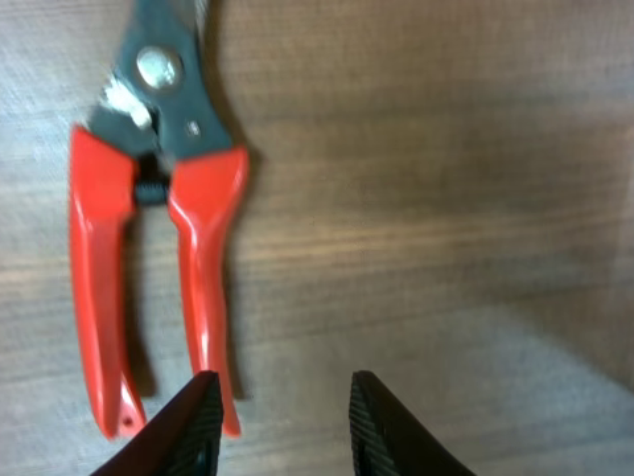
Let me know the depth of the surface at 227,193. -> Roughly 12.3 cm.
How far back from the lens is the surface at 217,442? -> Roughly 9.1 cm from the viewpoint.
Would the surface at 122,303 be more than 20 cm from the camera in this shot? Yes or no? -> no
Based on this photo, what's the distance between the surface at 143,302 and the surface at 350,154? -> About 8.5 cm apart.
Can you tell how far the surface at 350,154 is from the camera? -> 14.0 cm from the camera.
